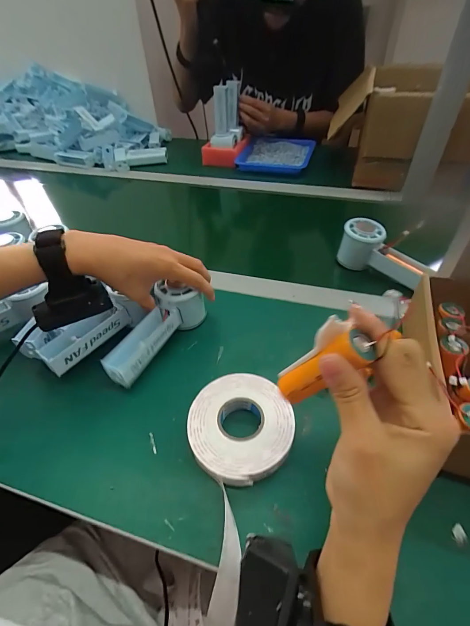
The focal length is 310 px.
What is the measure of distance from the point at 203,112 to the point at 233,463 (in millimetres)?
1096

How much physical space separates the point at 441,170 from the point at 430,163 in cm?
2.6

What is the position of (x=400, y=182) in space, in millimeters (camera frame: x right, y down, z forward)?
(340, -269, 647)

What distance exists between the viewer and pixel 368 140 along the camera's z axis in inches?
23.89

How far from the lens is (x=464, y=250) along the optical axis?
12.77 inches

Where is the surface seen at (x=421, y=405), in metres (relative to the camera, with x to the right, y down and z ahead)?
(0.099, 0.049, 0.167)

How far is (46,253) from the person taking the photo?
0.926ft

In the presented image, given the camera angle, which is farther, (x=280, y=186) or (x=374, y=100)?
(x=280, y=186)

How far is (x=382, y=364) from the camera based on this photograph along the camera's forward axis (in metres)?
0.18

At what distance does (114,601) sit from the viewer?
1.110 feet

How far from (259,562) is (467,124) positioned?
2.306 ft

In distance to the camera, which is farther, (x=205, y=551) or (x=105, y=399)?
(x=105, y=399)

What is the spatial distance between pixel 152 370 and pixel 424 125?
62.1 centimetres

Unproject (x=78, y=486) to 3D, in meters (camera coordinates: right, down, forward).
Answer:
(-0.138, 0.154, 0.277)

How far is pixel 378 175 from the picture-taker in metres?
0.65

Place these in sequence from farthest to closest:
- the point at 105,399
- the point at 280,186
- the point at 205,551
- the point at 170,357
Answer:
the point at 280,186, the point at 170,357, the point at 105,399, the point at 205,551

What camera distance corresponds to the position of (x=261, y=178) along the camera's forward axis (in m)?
0.74

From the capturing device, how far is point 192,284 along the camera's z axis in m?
0.35

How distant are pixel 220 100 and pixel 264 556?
93.1 centimetres

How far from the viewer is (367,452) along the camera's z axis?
160mm

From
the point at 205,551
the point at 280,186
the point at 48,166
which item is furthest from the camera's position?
the point at 48,166

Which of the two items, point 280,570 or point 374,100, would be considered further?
point 374,100

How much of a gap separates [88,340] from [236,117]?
764 mm
